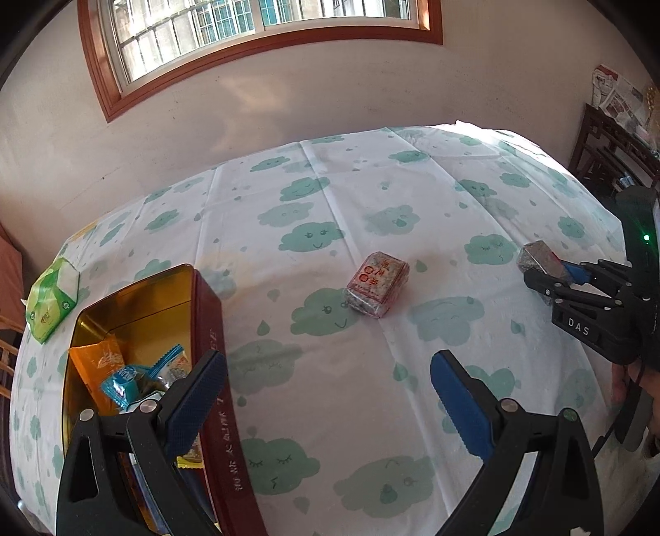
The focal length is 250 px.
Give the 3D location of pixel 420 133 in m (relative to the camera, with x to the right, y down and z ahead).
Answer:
(0.182, -0.290, 0.419)

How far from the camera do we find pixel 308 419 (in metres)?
0.155

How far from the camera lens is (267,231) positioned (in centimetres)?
27.8

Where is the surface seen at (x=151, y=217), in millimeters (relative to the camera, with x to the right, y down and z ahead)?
(-303, -108, 350)

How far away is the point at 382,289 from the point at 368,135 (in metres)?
0.376

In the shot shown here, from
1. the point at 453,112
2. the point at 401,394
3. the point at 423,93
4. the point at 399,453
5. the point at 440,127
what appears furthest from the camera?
the point at 453,112

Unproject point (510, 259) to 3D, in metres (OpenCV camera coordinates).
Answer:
(0.188, -0.022, 0.214)

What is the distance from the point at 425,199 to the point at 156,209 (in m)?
0.431

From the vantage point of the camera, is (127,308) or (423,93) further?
(423,93)

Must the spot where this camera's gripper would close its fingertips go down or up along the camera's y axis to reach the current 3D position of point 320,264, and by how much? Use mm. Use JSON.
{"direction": "up", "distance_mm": 49}

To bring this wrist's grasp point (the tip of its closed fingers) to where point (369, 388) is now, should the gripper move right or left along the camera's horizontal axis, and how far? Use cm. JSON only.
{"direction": "right", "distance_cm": 2.9}

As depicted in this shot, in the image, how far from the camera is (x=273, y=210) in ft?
0.989

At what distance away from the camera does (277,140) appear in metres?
0.973

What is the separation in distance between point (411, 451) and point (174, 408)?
0.143 m

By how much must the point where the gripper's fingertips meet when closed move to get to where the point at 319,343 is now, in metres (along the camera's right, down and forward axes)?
(-0.007, 0.013, 0.059)

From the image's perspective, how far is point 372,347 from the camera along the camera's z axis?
0.182m

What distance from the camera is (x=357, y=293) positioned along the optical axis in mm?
187

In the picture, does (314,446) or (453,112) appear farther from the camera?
(453,112)

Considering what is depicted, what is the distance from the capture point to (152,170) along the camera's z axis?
0.904m

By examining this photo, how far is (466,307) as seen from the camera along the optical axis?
191mm

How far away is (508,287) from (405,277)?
0.355 ft

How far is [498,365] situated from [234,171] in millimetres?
455

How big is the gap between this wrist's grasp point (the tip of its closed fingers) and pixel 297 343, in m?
0.067

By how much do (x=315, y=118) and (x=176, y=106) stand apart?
0.614 m

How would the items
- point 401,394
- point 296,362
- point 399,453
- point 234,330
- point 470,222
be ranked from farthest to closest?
point 470,222 > point 234,330 > point 296,362 > point 401,394 > point 399,453

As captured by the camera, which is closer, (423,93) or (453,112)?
(423,93)

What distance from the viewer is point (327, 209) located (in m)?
0.288
